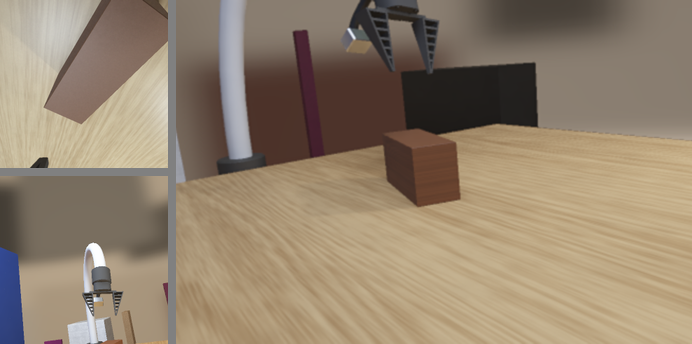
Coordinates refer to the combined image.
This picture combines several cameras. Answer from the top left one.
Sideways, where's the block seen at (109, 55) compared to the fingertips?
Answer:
right by 0.7 centimeters
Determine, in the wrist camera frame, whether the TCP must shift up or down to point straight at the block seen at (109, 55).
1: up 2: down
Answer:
1
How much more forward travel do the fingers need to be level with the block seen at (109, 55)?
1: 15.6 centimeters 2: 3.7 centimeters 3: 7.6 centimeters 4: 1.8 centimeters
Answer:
3
